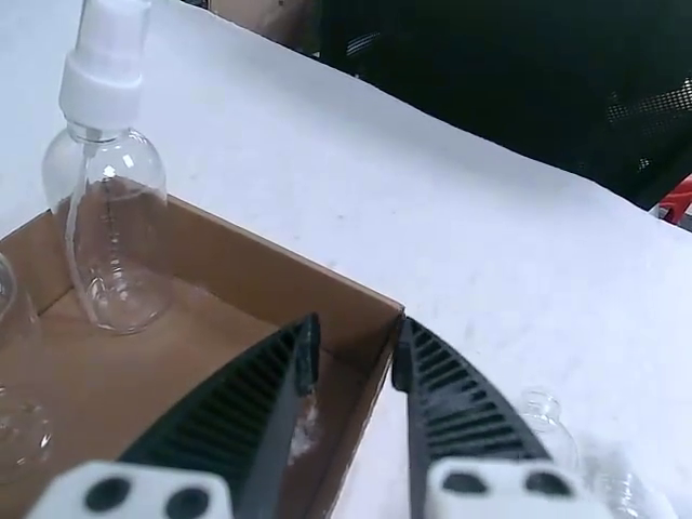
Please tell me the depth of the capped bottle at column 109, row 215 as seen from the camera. Looks like 18.2 centimetres.
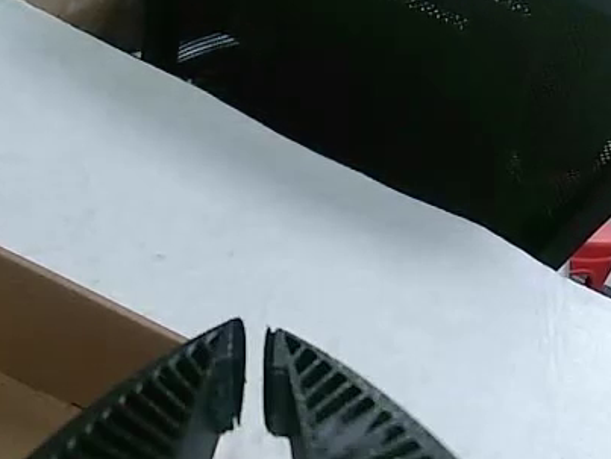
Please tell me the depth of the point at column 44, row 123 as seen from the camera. Looks like 36.5 centimetres.
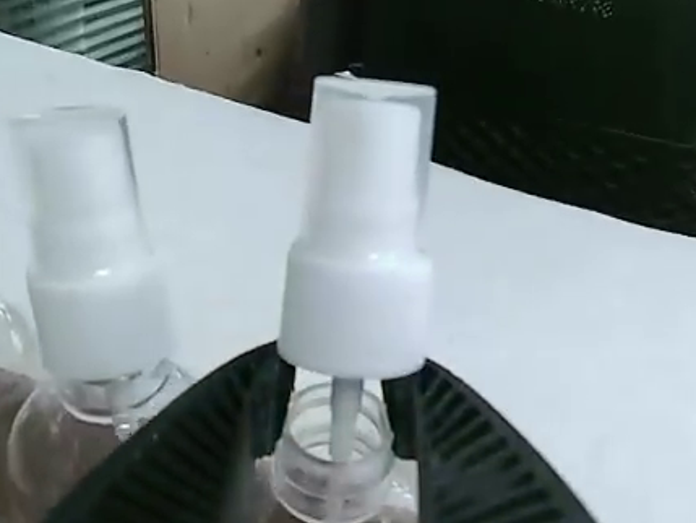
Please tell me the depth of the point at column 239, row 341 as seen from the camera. Looks like 33.6 centimetres.
